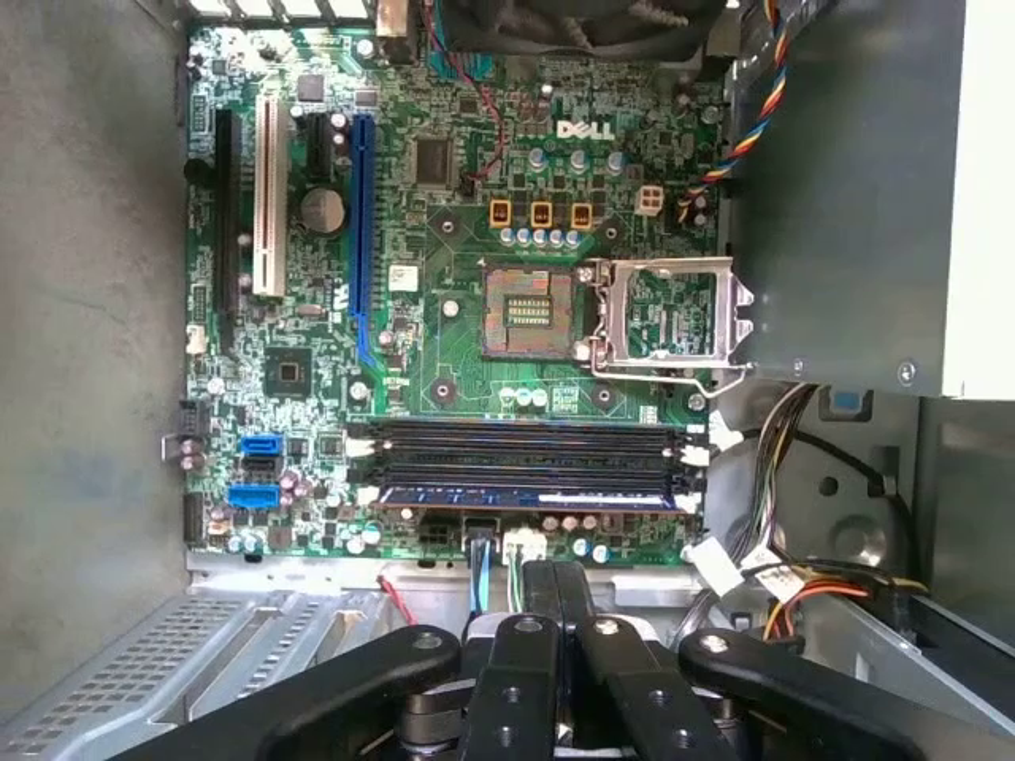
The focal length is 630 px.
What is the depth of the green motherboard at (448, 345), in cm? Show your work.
Actual span ≈ 22.4 cm
Edges: (441, 558), (457, 77)
Span in pixels = sqrt((457 - 441)^2 + (558 - 77)^2) = 481 px
Distance = focal length * actual span / span in pixels = 630 * 22.4 / 481 = 29.3 cm
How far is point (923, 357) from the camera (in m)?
0.157
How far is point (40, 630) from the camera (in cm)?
20.4
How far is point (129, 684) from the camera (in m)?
0.216
